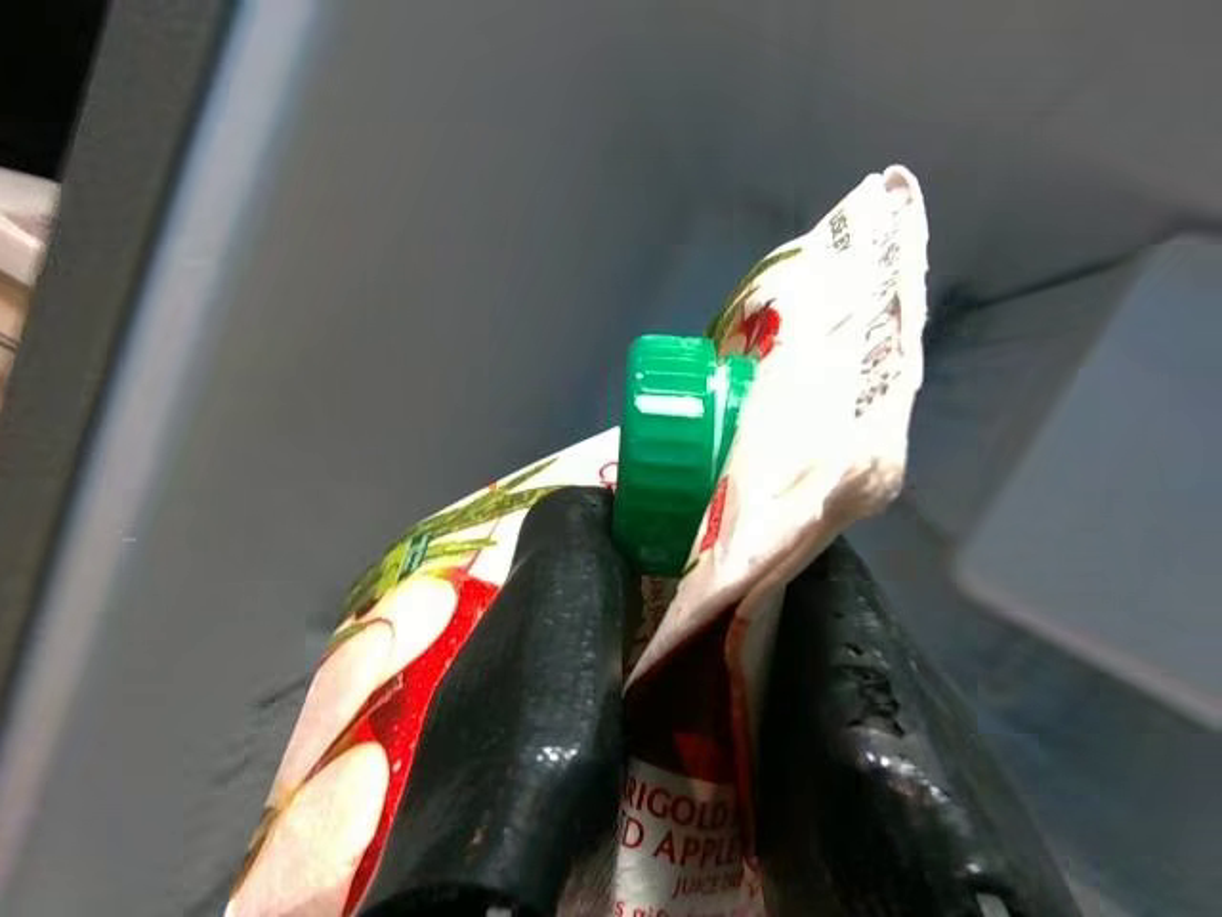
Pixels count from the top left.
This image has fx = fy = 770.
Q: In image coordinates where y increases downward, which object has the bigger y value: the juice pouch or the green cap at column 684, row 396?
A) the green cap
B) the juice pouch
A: B
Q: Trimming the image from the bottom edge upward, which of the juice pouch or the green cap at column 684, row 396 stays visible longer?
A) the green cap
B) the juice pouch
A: A
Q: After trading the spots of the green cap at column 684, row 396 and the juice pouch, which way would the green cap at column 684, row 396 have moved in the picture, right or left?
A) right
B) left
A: B
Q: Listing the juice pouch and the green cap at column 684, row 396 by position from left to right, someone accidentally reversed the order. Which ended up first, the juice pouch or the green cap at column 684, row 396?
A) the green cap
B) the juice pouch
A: A
